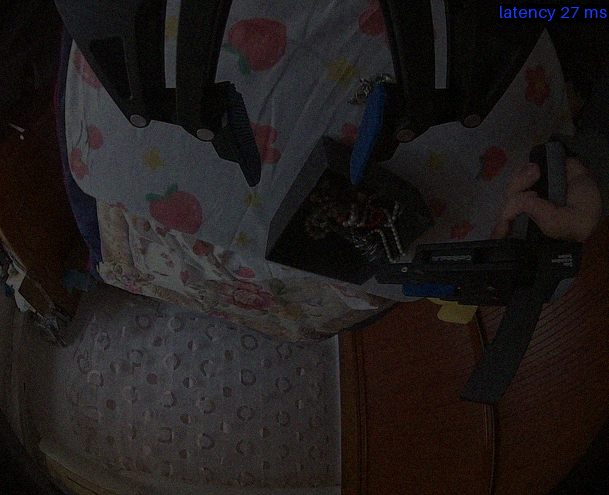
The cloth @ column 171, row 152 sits 8.0 in from the camera.
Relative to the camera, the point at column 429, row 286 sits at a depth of 8.2 in.
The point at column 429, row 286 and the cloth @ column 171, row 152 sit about 11.7 in from each other.
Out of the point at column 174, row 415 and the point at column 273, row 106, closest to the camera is the point at column 273, row 106.
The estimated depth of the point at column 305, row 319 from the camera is 44.8 in.
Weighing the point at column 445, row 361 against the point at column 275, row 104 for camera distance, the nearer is the point at column 275, row 104.
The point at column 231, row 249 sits 12.8 in from the camera.
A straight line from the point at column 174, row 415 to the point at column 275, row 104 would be 79.0 in long.
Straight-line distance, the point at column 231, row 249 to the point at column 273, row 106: 8.3 in.
